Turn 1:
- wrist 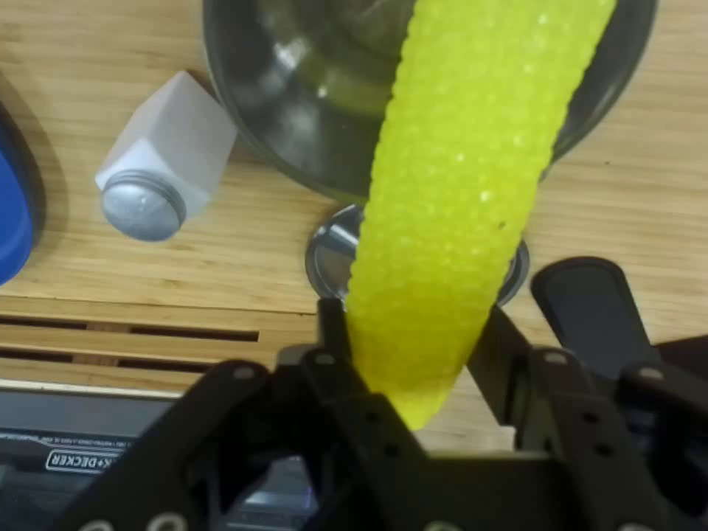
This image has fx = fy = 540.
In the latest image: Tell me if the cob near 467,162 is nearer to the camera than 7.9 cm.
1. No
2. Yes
1
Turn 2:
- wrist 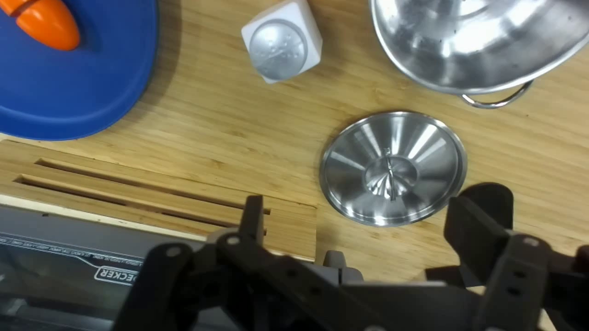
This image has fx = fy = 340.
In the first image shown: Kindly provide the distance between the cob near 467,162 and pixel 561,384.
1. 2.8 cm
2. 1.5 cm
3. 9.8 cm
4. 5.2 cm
4
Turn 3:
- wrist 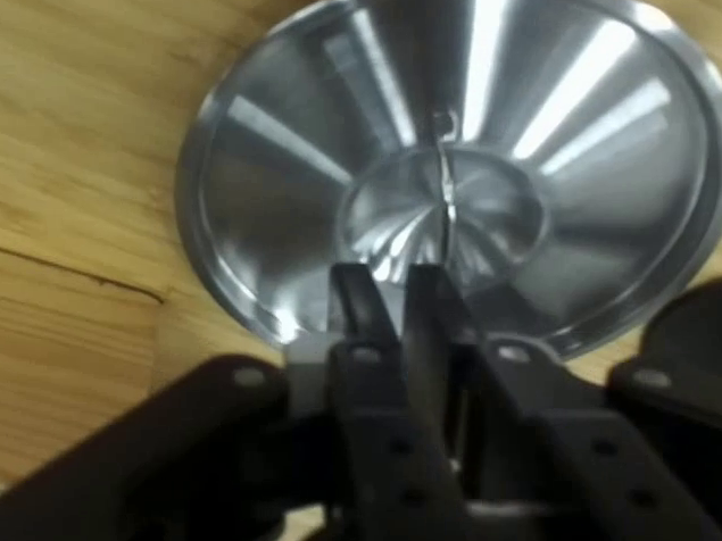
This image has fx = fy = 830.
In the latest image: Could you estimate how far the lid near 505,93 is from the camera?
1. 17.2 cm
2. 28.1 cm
1
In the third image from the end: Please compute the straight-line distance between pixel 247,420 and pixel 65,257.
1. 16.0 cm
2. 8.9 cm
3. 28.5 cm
3
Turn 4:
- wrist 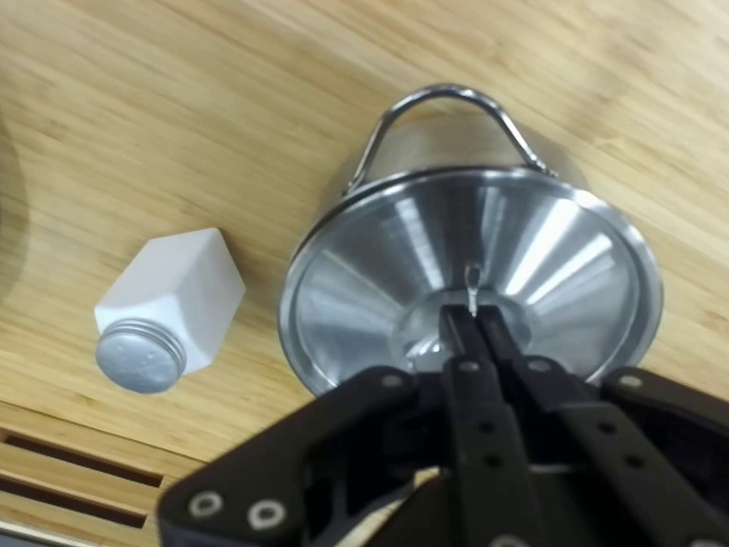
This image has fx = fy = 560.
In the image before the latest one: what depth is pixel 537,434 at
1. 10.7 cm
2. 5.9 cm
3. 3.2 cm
1
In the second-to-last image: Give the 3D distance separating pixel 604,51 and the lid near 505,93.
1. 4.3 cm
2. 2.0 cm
2
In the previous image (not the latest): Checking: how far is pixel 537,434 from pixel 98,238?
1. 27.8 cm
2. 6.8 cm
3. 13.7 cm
3
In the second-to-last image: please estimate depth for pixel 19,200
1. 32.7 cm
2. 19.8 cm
2
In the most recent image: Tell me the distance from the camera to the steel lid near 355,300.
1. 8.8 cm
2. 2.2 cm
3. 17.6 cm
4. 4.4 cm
3
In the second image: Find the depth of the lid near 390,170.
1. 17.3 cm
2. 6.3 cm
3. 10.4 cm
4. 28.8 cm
4
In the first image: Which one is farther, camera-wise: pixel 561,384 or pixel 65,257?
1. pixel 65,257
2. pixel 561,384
1
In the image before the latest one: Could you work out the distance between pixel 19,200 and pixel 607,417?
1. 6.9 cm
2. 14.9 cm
2
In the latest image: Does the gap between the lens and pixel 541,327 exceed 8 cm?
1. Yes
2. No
1
